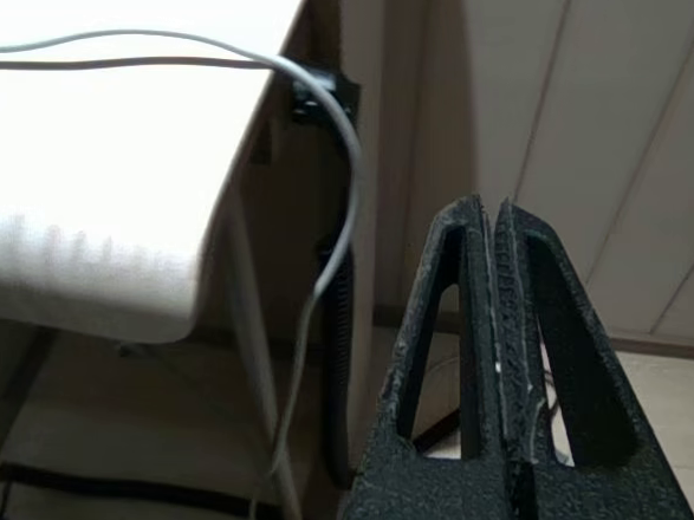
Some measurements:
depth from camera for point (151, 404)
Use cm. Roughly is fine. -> 109 cm
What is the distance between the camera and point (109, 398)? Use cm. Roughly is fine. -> 110 cm
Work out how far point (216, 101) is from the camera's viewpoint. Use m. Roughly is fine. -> 0.36 m
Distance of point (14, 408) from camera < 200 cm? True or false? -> True
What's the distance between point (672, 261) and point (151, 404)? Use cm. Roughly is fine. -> 73 cm
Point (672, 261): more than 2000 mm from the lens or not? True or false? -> False
